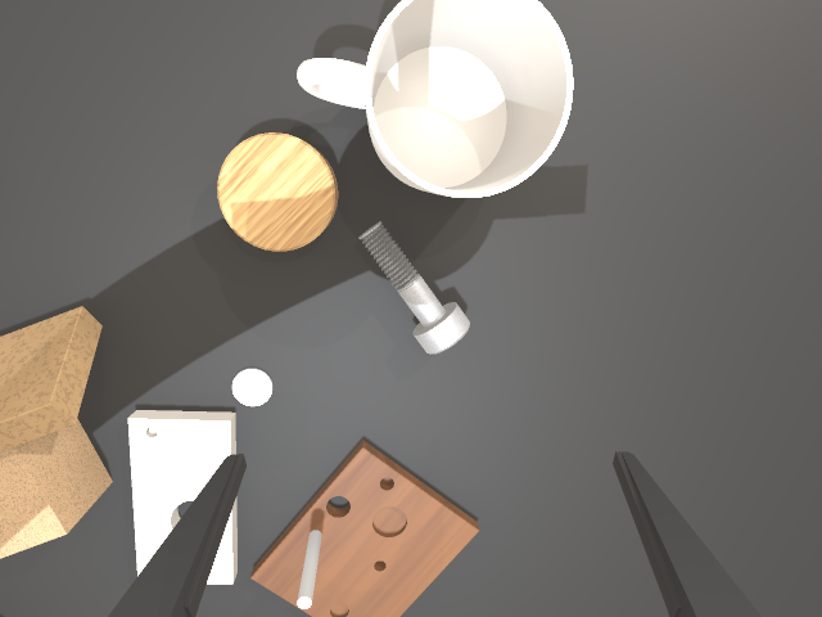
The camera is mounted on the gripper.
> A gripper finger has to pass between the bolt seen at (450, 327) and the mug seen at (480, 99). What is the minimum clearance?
2.4 cm
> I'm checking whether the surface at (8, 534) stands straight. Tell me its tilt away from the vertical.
90°
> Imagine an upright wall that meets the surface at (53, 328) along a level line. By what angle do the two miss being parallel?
30°
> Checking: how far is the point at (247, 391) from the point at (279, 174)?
13.1 cm
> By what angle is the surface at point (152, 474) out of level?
0°
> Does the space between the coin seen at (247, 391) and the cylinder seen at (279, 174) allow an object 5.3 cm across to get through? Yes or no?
Yes
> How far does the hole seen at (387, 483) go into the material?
0.8 cm
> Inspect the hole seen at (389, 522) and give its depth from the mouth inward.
0.4 cm
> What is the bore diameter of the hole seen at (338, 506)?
1.5 cm
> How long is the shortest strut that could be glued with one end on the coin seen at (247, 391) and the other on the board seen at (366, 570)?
6.1 cm
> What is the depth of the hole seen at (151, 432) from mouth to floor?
0.4 cm
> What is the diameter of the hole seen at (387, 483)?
0.9 cm
